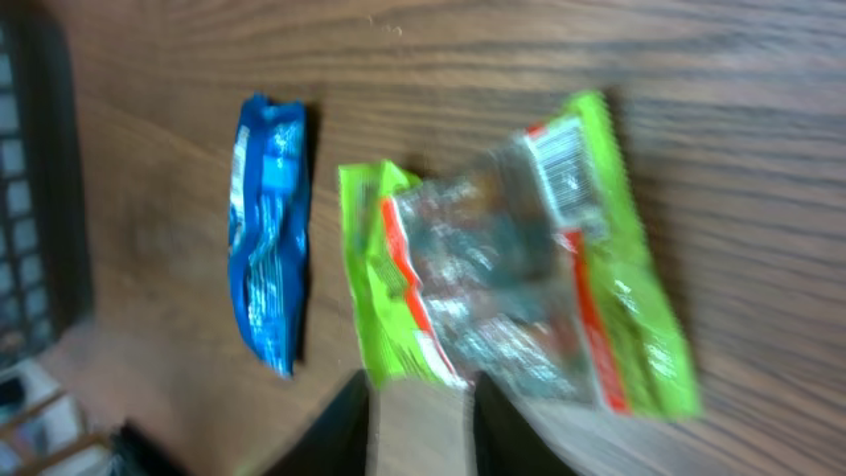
Relative to the gripper, how far over to the left or right is the blue packet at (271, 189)?
=> 8.8 cm to the left
Along the gripper's pointing direction, how far is the fingertip plane from the blue packet?
=> 16.8 cm
